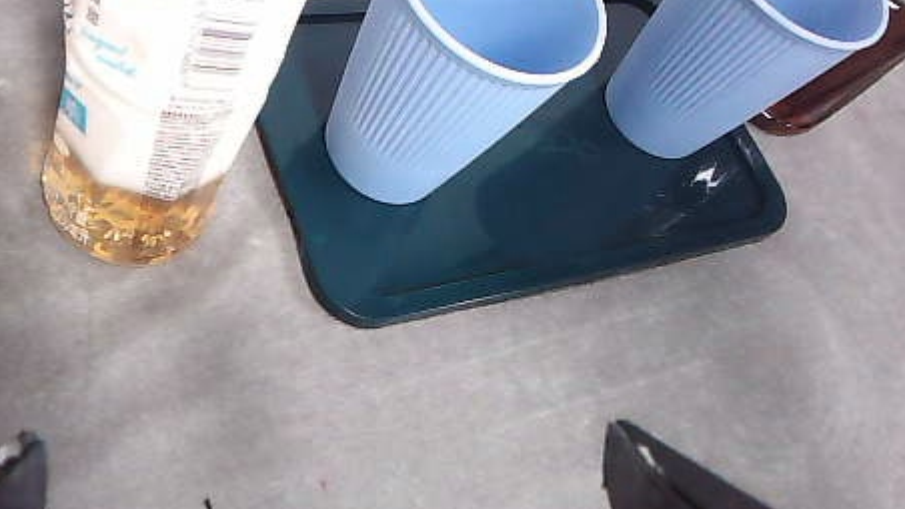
<question>How far is the tray at pixel (563, 205) laterally from where the fingertips are? I need it in cm.</question>
<answer>right by 10.7 centimeters</answer>
<question>Is the label at pixel (181, 9) less than 30 centimeters from the gripper's fingertips? Answer yes or no.</question>
<answer>yes</answer>
<question>How far is it, along the gripper's heading, from the fingertips to the tray at pixel (563, 205)? I need it in cm.</question>
<answer>28.8 centimeters</answer>
